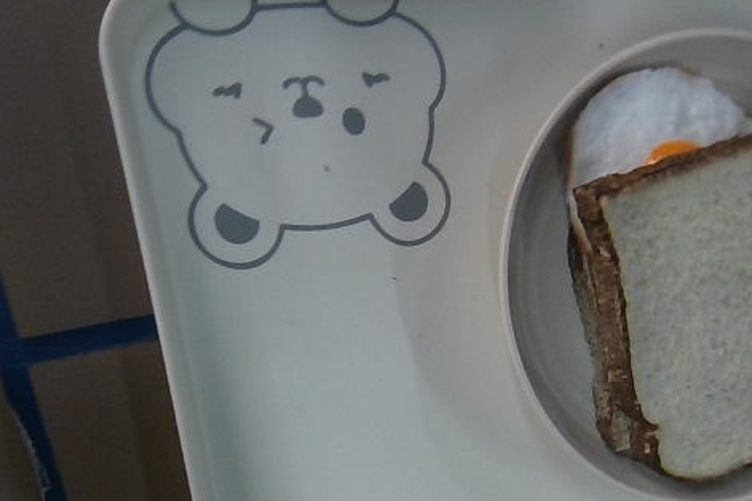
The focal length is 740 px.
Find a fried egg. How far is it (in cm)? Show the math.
Pixel: (657, 115)
Opposite edges: (635, 70), (660, 146)
Span in the image = √((660 − 635)² + (146 − 70)²) = 80 px
Physical span ≈ 3.0 cm
Distance from the camera = focal length × physical span ÷ span in the image = 740 × 3.0 ÷ 80 = 27.8 cm
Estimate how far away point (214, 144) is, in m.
0.271
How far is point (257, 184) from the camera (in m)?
0.275
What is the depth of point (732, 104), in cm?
28.9
